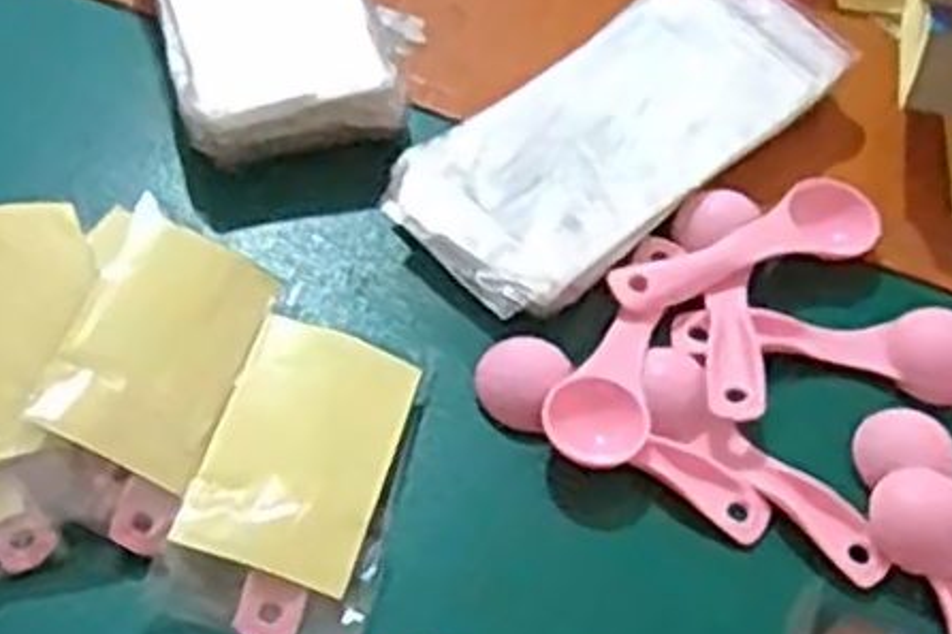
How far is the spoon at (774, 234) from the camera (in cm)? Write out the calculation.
Edge pixels: (608, 290), (874, 206)
True size across the view ≈ 10.6 cm
Size in the image = √((874 − 608)² + (290 − 206)²) = 279 px
Focal length ≈ 1340 px
Depth = focal length × true size / size in the image = 1340 × 10.6 / 279 = 50.9 cm
